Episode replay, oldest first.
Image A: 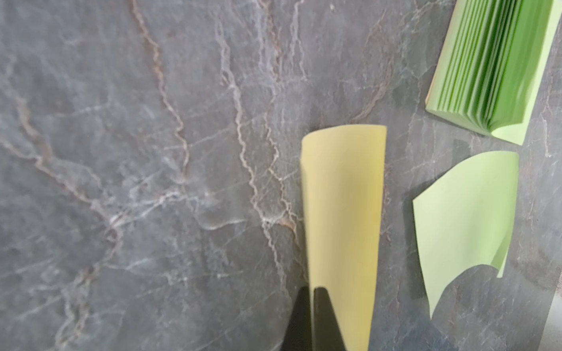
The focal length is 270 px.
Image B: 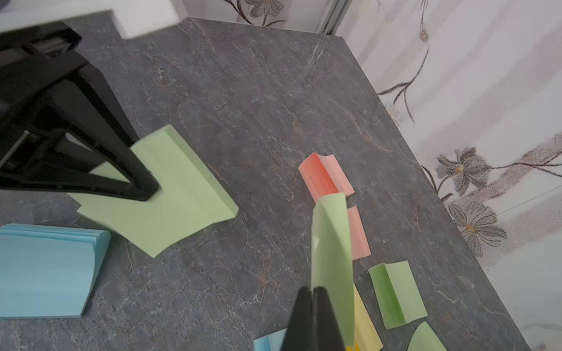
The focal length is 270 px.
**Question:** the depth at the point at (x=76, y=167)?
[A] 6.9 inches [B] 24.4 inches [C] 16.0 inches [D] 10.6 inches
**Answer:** A

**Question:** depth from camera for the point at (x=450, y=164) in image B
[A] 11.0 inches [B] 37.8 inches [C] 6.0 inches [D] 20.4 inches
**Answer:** D

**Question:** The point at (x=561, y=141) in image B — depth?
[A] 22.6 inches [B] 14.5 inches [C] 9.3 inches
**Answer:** B

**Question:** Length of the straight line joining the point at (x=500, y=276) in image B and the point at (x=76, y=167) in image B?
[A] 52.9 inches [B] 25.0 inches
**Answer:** B

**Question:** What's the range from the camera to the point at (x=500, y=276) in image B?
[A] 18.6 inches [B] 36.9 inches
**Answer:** A

